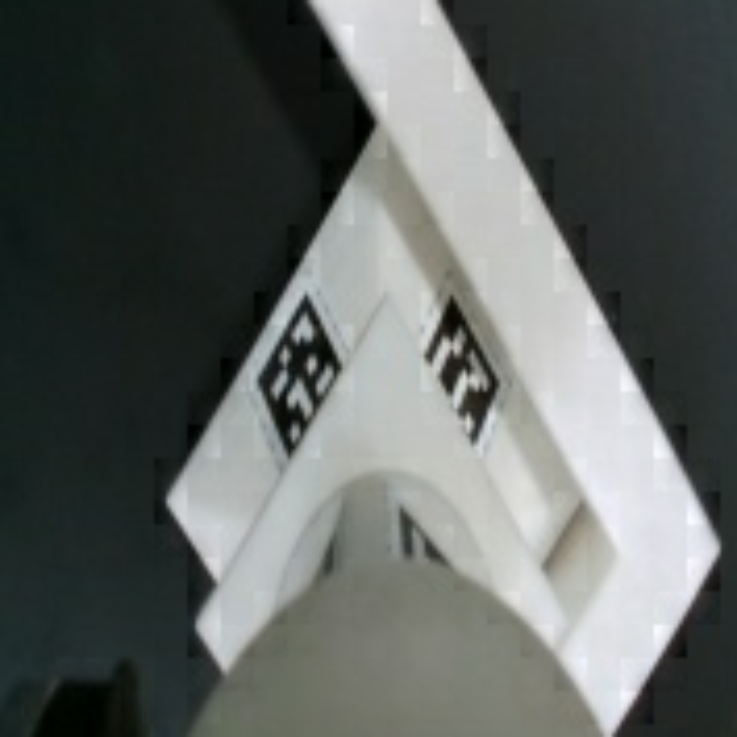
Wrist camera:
Point x=372, y=297 and point x=435, y=614 differ in depth, and the closer of them is point x=435, y=614.
In camera coordinates, point x=722, y=322 has a depth of 0.196 meters.
Relative to the camera, point x=35, y=447 sits at a depth of 0.198 meters.
A straight line from point x=372, y=297 to point x=35, y=447 would be 0.104 meters long.
